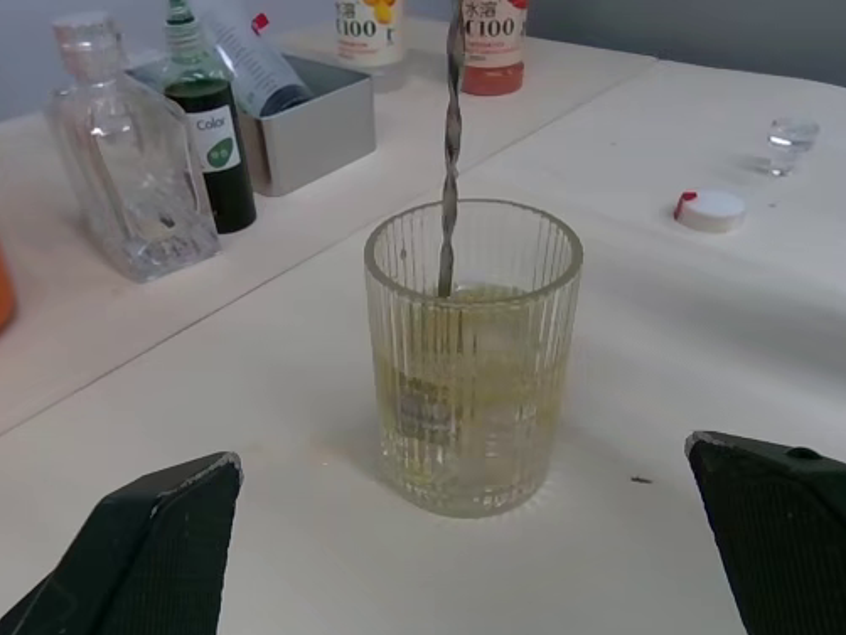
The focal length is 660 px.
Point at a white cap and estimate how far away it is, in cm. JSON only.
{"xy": [710, 209], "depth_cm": 39.1}
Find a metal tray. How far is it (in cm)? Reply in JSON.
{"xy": [305, 128], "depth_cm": 44.4}
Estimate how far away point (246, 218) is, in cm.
42.2
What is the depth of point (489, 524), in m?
0.244
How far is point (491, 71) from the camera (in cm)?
57.1
